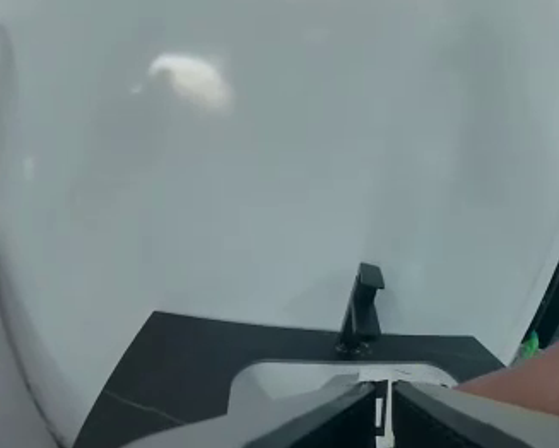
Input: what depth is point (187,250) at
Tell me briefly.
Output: Depth: 50.9 centimetres.
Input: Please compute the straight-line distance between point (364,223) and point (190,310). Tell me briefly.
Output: Close to 39.4 centimetres.
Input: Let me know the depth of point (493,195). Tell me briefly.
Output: That's 46.6 centimetres.
